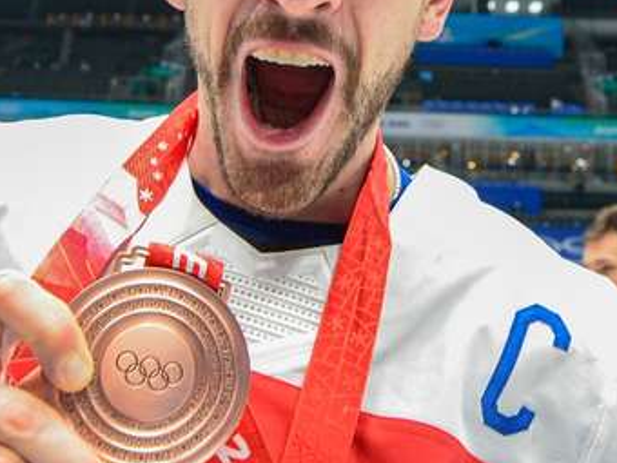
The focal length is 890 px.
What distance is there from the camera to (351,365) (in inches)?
40.0

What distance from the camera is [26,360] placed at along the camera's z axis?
72 centimetres

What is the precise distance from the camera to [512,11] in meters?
26.1

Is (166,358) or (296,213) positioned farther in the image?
(296,213)

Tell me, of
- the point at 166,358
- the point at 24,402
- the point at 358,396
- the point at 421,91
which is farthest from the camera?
the point at 421,91

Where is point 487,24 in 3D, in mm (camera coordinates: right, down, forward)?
(5258, -6096, 25919)

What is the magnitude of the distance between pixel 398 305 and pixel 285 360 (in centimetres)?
15

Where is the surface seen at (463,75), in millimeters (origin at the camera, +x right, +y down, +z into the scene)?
(4511, -4551, 25703)

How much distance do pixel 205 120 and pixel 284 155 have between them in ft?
0.43

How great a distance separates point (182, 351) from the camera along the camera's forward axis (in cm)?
79

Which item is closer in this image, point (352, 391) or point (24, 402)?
point (24, 402)

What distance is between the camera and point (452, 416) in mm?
1029

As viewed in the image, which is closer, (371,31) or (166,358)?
(166,358)

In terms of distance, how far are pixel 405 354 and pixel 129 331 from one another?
0.40 metres

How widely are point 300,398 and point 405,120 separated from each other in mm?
22308

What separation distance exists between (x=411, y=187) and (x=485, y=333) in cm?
26

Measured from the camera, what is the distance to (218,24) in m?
1.08

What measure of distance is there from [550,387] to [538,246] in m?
0.26

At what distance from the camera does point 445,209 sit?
3.97 feet

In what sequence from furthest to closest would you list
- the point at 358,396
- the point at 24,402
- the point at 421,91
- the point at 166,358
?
the point at 421,91 > the point at 358,396 > the point at 166,358 > the point at 24,402

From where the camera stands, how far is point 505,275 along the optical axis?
3.65 feet

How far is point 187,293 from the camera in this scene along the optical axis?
803 mm

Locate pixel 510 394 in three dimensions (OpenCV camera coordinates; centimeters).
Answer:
(23, 19, 104)
